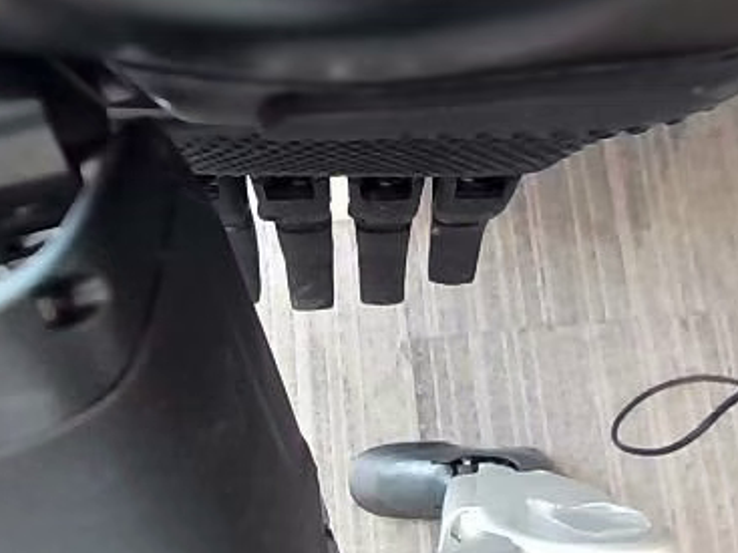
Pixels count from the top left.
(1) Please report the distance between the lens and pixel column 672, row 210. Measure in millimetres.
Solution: 602
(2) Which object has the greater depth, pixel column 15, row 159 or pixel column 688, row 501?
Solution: pixel column 688, row 501
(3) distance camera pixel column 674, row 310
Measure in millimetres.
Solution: 599
